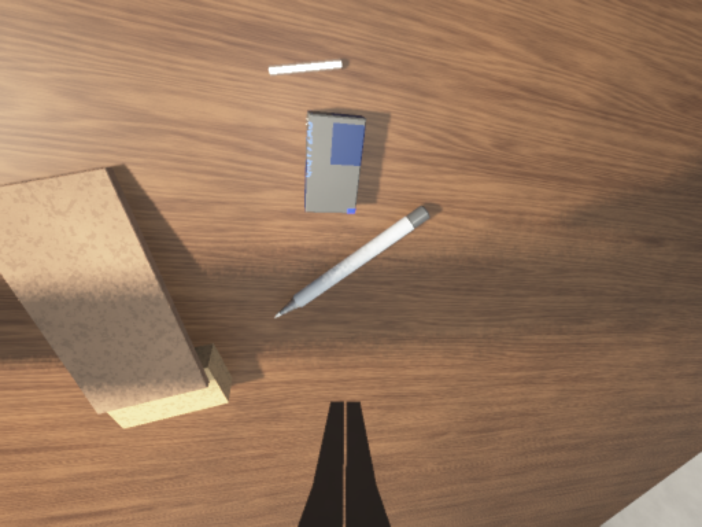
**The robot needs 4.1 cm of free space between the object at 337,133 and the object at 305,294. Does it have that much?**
No.

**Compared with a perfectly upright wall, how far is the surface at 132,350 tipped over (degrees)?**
80 deg.

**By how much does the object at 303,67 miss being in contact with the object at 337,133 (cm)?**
1.7 cm.

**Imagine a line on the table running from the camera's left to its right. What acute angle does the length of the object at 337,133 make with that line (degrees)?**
84 deg.

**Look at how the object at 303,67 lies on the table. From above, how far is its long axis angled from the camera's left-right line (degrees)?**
5 deg.

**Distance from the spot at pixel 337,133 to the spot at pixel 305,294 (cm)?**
11.1 cm.

